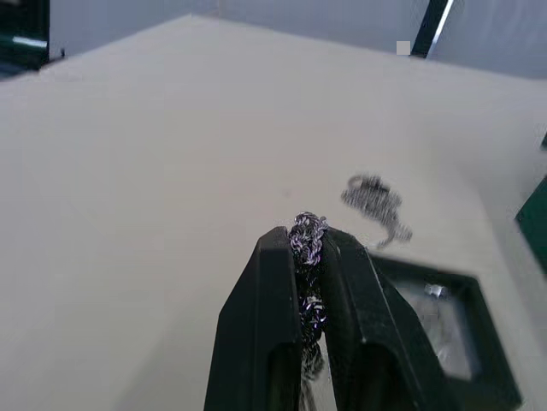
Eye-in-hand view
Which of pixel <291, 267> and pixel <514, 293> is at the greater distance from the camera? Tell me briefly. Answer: Looking at pixel <291, 267> and pixel <514, 293>, the one further back is pixel <514, 293>.
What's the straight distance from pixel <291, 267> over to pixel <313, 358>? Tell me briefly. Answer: The real-world distance between pixel <291, 267> and pixel <313, 358> is approximately 27 mm.
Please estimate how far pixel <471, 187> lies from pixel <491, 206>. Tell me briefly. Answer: Straight-line distance, pixel <471, 187> to pixel <491, 206>: 25 mm.
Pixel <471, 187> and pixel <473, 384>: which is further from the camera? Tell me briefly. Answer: Of pixel <471, 187> and pixel <473, 384>, the one farther from the camera is pixel <471, 187>.
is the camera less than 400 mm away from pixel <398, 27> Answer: no
